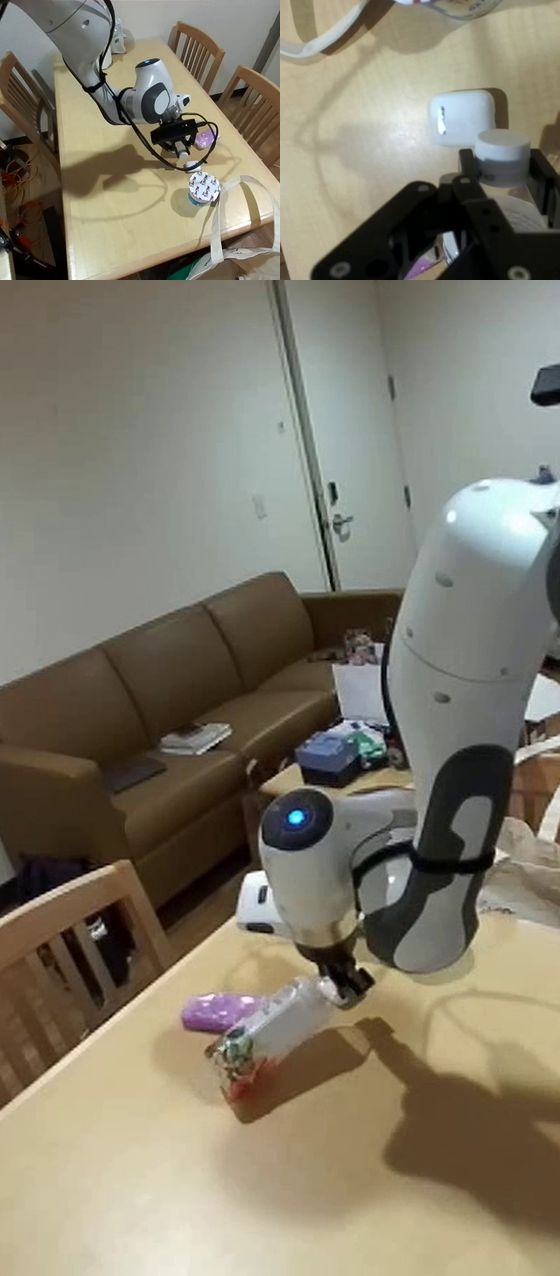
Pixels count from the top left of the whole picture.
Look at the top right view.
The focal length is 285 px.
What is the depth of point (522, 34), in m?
0.21
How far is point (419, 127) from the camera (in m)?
0.26
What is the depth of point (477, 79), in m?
0.23
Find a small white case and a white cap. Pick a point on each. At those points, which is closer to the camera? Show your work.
Small white case: at (462, 118), depth ≈ 21.8 cm
White cap: at (502, 150), depth ≈ 15.4 cm
Depths: 15.4 < 21.8
Closer: white cap
